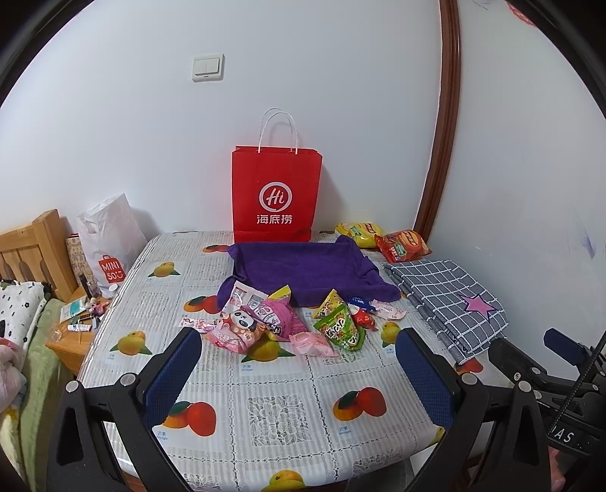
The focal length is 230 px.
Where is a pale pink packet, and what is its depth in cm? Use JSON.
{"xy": [306, 344], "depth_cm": 35.3}
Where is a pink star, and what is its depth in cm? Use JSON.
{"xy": [476, 303], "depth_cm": 46.0}
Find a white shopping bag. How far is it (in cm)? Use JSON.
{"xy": [112, 240], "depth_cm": 51.6}
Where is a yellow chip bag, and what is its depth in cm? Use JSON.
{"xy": [363, 233], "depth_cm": 70.8}
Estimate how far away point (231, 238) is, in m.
0.702
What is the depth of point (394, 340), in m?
0.398
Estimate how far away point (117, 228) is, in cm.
51.7
